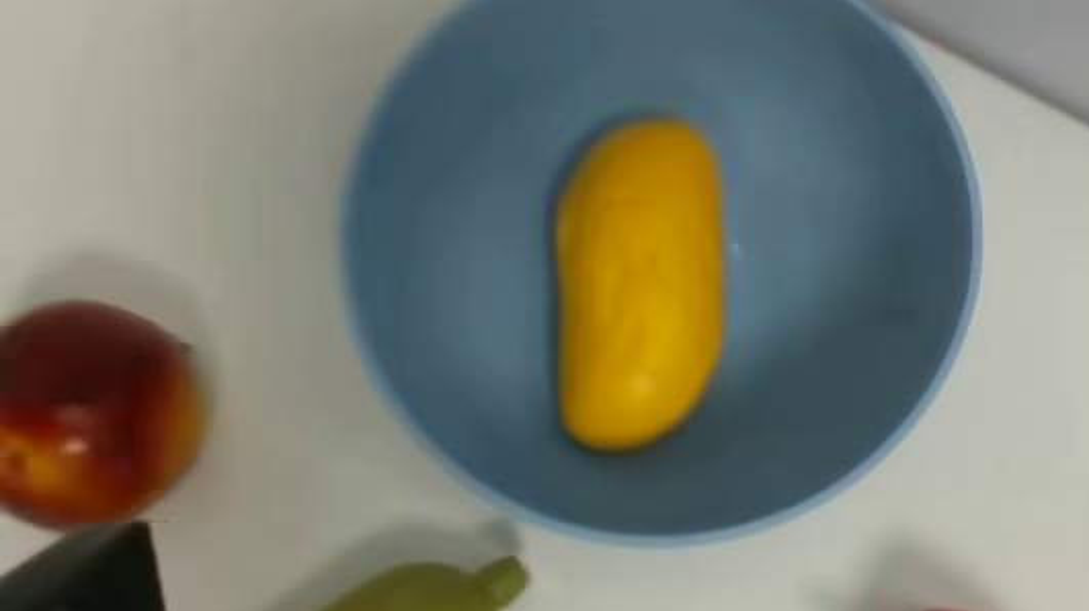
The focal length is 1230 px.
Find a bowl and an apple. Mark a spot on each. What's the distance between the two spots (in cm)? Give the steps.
Bowl: at (731, 37), depth ≈ 42.3 cm
Apple: at (103, 400), depth ≈ 38.5 cm
Offset across the image ≈ 23.1 cm
Depth offset = 42.3 - 38.5 = 3.8 cm
Straight-line distance = √(offset across the image² + depth offset²) = √(23.1² + 3.8²) = 23.4 cm
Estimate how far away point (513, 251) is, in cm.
44.3
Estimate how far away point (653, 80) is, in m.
0.44
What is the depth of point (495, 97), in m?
0.43
